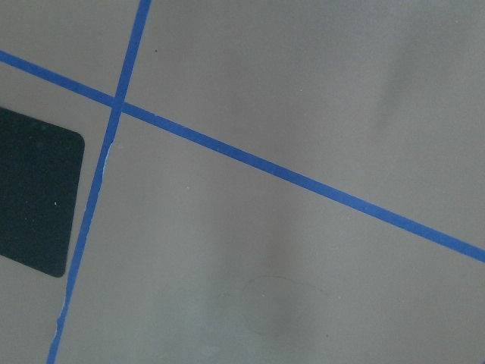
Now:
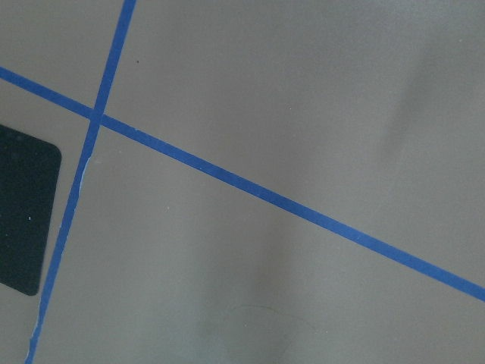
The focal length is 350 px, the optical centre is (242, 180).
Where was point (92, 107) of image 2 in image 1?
[113, 95]
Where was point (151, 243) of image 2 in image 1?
[172, 222]
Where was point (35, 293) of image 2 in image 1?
[61, 275]
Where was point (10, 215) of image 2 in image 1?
[36, 201]
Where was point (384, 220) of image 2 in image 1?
[390, 190]
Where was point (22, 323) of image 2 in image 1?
[49, 304]
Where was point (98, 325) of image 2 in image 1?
[123, 302]
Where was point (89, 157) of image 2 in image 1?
[112, 143]
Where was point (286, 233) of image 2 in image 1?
[299, 207]
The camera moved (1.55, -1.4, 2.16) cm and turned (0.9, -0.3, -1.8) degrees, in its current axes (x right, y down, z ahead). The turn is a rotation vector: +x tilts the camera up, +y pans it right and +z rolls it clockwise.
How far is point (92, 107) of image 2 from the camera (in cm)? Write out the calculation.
In image 1: (113, 95)
Lens distortion: small
With the camera's turn undone = (113, 95) rotated by (-0.9, 0.3, 1.8) degrees = (118, 97)
Shift in x = 118 - 92 = 26 px
Pixels from centre = 118 - 242 = -124 px
Depth = (focal length × move right - pixels from centre × move ahead) / shift = (350 × 1.55 - (-124) × 2.16) / 26 = (542.5 - (-267.84)) / 26 = 810.34 / 26 = 31.2 cm
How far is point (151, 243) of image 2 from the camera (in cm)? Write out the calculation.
In image 1: (172, 222)
Lens distortion: small
With the camera's turn undone = (172, 222) rotated by (-0.9, 0.3, 1.8) degrees = (172, 225)
Shift in x = 172 - 151 = 21 px
Pixels from centre = 172 - 242 = -70 px
Depth = (focal length × move right - pixels from centre × move ahead) / shift = (350 × 1.55 - (-70) × 2.16) / 21 = (542.5 - (-151.2)) / 21 = 693.7 / 21 = 33.0 cm
